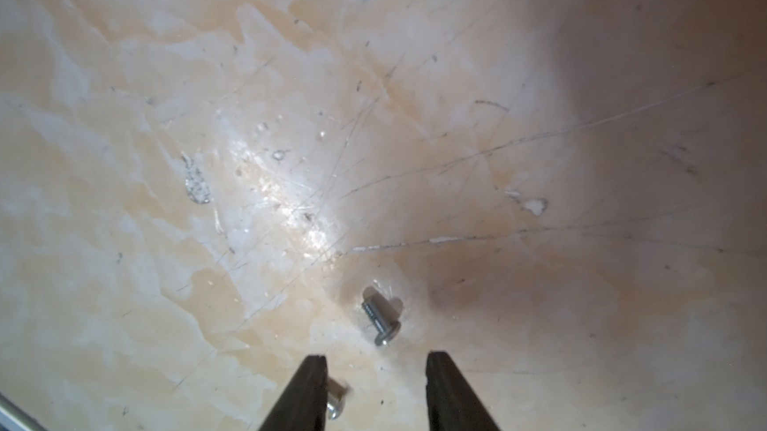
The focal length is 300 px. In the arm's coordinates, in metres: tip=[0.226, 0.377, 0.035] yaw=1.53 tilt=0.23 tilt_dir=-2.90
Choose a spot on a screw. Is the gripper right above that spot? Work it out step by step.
Screw: at (386, 327)
Going straight down, the gripper lands at: (377, 333)
Gap right in the image ~ 0.003 m
Gap up in the image ~ 0.002 m
Image right, in the arm's axes = (cos(yaw), sin(yaw)) = (cos(1.53), sin(1.53)) = (0.041, 0.999)
Image up, in the arm's axes = (-sin(yaw), cos(yaw)) = (-0.999, 0.041)
Move = gap right * image right + gap up * image up = 0.003 * (0.041, 0.999) + 0.002 * (-0.999, 0.041) = (-0.002, 0.003) m
New position = tip + move = (0.226, 0.377) + (-0.002, 0.003) = (0.224, 0.380) m
Length of the move = sqrt((-0.002)**2 + 0.003**2) = 0.004 m
Lined up (within 0.02 m)? 0.004 < 0.02, so yes
